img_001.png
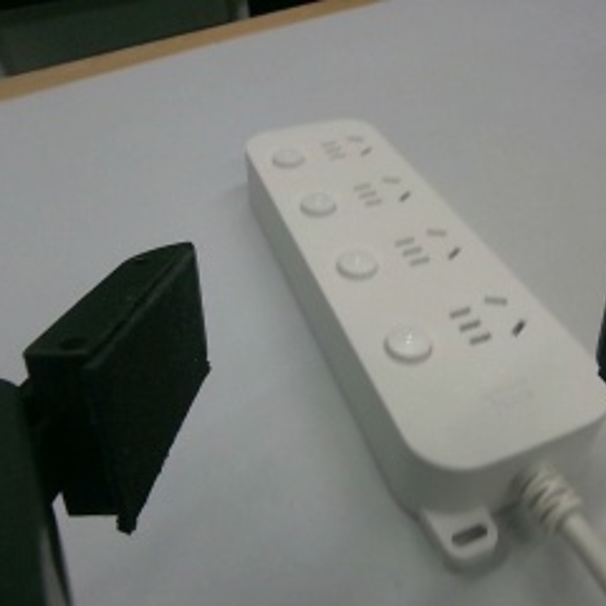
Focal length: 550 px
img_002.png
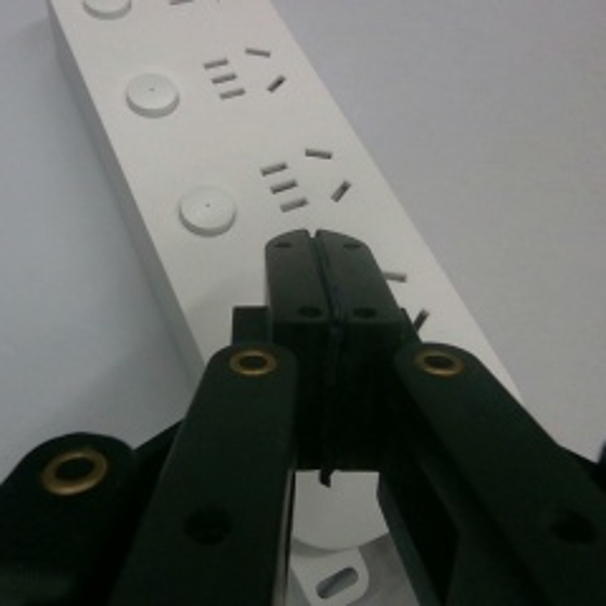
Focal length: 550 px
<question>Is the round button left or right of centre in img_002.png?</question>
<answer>Left</answer>
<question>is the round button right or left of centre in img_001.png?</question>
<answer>Right</answer>
